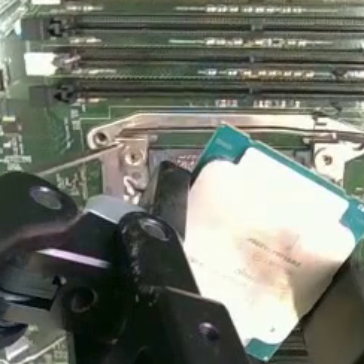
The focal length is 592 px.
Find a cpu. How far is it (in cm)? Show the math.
Location: (266, 248)
Opposite edges: (188, 199), (325, 289)
Apparent size = √((325 - 188)² + (289 - 199)²) = 164 px
Physical size ≈ 4.2 cm
Depth = focal length × physical size / apparent size = 592 × 4.2 / 164 = 15.2 cm
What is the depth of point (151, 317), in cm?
8.9
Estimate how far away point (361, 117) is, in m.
0.214
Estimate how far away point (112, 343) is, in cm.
10.9
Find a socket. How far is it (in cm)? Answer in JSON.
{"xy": [134, 152], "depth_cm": 21.5}
